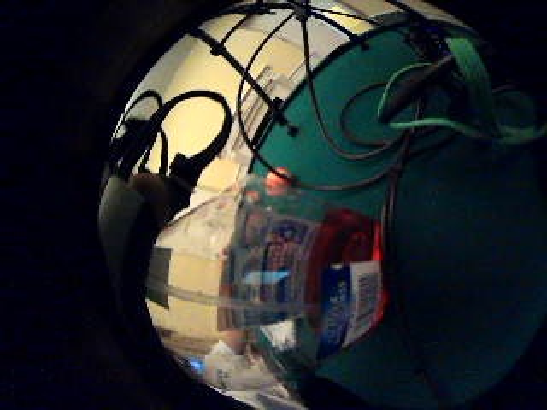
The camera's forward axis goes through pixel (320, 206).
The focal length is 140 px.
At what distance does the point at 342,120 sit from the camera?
0.22m

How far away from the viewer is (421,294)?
8.3cm

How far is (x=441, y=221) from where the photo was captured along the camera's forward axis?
0.286 ft

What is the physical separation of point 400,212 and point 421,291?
0.08 metres

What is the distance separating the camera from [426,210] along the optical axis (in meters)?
0.10

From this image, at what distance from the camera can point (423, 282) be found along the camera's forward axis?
8.6 centimetres

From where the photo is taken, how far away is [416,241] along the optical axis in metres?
0.10

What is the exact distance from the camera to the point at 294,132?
1.318 feet

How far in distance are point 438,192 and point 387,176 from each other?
0.185 ft

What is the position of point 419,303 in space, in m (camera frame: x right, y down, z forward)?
(0.085, 0.083, 0.081)

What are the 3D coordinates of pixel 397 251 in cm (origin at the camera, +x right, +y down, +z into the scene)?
(7.2, 4.2, 11.4)

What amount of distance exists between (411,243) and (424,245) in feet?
0.04

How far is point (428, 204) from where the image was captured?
0.10 metres

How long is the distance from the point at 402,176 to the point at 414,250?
73mm

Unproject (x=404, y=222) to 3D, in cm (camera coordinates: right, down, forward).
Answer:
(7.8, 1.5, 11.6)

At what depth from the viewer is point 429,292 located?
0.08m
